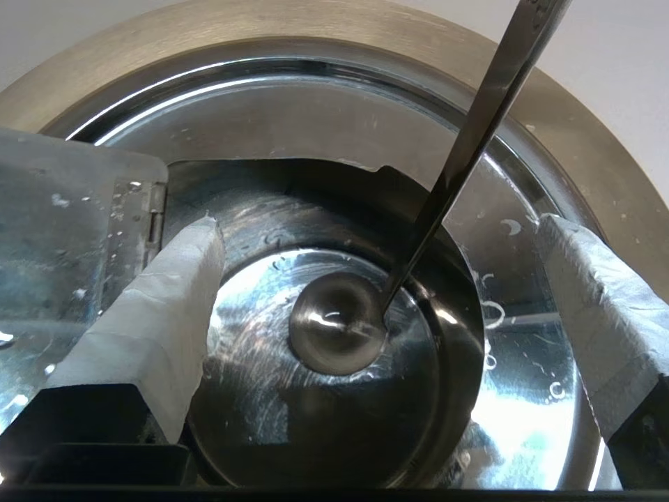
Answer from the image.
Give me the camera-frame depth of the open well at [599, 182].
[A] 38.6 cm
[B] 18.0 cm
[B]
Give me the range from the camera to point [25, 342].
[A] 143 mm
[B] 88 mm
[A]
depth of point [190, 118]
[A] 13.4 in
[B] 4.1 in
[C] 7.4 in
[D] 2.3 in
[C]
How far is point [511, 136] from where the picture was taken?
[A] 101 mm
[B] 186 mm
[B]
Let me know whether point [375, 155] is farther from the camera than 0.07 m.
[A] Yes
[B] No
[A]
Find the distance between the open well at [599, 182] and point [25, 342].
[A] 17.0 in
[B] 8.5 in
[B]
